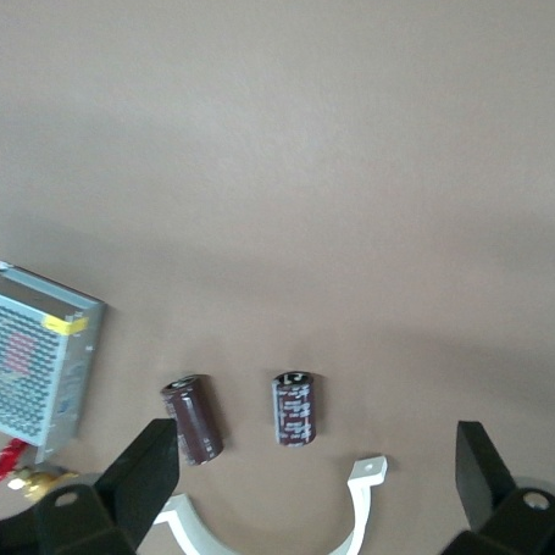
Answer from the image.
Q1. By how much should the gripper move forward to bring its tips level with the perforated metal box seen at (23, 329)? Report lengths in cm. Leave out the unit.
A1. 18.4

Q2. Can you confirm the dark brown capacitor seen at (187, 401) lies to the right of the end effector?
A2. no

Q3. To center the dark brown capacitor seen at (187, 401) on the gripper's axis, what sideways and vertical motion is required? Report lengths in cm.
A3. left by 11.0 / down by 5.6

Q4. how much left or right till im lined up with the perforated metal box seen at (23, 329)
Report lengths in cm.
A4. left by 23.0

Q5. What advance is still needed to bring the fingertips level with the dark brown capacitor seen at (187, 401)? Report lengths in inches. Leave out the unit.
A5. 7.4

